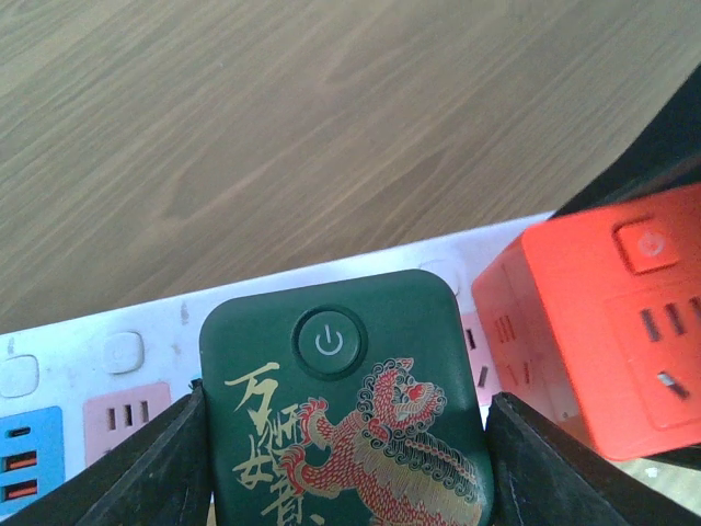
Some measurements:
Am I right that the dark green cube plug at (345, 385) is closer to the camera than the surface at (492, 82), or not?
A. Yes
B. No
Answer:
A
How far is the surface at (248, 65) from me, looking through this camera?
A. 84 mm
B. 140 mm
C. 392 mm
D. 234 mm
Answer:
D
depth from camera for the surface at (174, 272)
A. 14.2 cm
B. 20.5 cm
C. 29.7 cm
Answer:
B
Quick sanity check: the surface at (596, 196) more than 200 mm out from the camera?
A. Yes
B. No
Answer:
B
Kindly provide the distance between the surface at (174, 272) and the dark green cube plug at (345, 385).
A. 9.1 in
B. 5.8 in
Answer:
B
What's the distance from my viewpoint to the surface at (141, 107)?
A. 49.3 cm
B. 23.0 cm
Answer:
B
